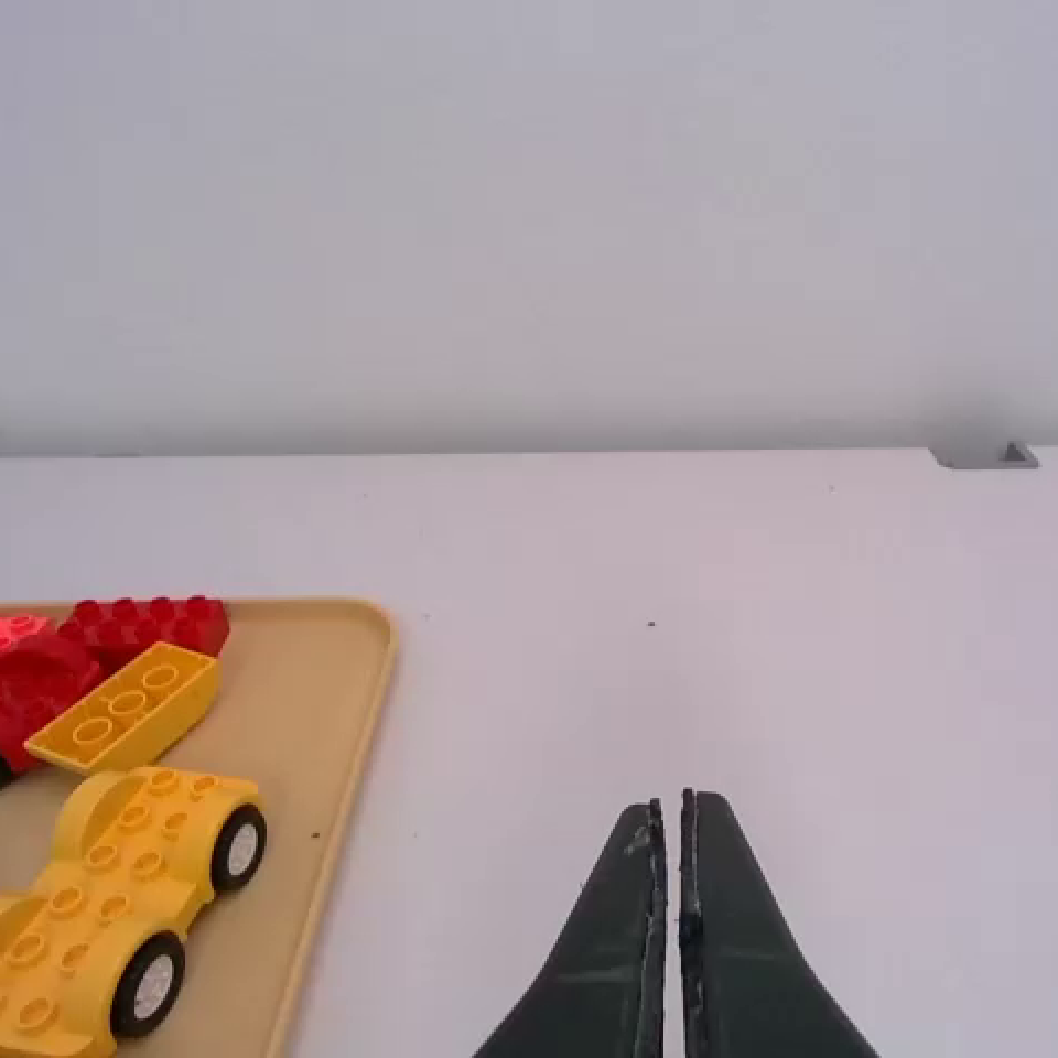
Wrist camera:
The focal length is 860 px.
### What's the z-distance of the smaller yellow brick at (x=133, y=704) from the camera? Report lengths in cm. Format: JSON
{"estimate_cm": 33.3}

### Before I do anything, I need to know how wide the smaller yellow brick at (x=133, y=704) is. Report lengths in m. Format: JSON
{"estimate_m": 0.036}

